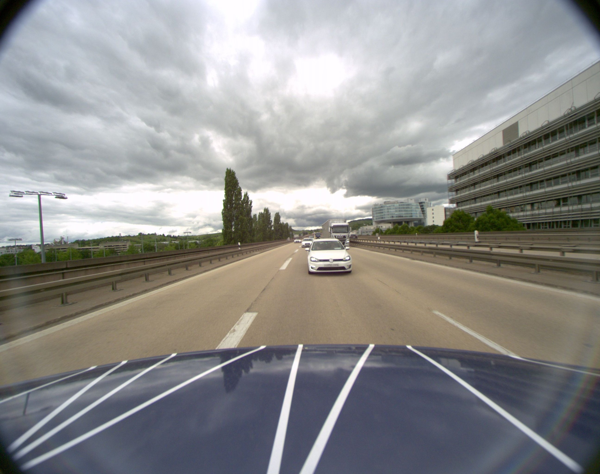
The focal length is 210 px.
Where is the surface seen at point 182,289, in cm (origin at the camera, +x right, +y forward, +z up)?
(-405, 721, -173)

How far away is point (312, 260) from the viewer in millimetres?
9821

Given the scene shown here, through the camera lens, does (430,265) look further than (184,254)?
No

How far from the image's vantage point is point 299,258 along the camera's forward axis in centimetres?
1656

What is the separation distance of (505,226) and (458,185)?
4490 centimetres

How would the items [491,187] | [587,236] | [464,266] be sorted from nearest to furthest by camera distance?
1. [464,266]
2. [587,236]
3. [491,187]

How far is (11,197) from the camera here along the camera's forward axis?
60.9 ft

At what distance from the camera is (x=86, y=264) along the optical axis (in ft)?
21.6

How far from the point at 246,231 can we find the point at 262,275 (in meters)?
44.2

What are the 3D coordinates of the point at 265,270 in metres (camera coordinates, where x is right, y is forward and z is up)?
(-1.87, 10.96, -1.63)

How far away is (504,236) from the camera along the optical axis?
74.8ft

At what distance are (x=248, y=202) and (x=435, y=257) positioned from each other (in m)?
56.0

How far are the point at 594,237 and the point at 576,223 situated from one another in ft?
115

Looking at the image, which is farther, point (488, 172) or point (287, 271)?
point (488, 172)

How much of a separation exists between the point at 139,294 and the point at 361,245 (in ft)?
87.9

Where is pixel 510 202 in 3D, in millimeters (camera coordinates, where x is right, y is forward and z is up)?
(49284, 49538, 8636)

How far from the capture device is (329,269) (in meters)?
9.77

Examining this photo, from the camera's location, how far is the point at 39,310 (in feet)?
17.4

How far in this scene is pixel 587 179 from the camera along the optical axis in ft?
117

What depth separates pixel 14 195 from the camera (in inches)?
738

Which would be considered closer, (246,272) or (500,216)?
(246,272)

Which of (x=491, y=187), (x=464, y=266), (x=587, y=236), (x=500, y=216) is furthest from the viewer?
(x=491, y=187)

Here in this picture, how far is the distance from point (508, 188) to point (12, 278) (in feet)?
237
